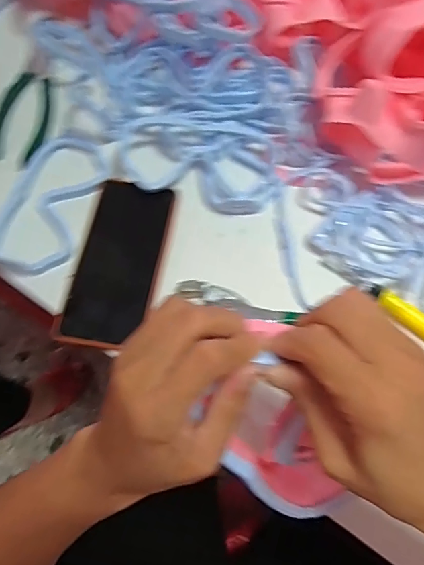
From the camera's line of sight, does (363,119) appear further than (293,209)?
No

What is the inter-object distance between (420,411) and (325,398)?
42mm

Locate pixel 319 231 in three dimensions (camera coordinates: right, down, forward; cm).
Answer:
(10.4, -4.9, 43.7)

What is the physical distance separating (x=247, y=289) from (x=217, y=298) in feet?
0.332

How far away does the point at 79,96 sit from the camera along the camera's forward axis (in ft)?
1.623

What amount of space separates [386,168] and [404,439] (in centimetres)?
31.0

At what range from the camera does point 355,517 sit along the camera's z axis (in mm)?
358

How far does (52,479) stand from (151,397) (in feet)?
0.334

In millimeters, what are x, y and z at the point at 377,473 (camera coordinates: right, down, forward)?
(73, 84, 201)

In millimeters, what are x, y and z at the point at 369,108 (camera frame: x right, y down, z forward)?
(140, -155, 399)

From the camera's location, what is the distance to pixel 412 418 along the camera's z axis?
19.4 centimetres

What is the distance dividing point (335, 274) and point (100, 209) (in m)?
0.232

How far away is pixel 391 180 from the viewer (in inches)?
17.18

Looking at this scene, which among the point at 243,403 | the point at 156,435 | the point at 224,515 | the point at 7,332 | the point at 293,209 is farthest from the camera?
the point at 7,332

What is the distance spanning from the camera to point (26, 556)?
0.890 ft

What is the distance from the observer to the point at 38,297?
0.416 metres

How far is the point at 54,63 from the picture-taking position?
0.517 meters

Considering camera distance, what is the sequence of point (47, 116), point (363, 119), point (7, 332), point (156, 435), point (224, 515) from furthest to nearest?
1. point (7, 332)
2. point (224, 515)
3. point (47, 116)
4. point (363, 119)
5. point (156, 435)

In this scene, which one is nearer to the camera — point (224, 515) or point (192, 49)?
point (192, 49)

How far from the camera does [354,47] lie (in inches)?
17.49

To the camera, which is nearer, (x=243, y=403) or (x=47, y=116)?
(x=243, y=403)

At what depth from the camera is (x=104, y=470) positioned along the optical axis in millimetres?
258

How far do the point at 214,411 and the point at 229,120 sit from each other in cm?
32.9
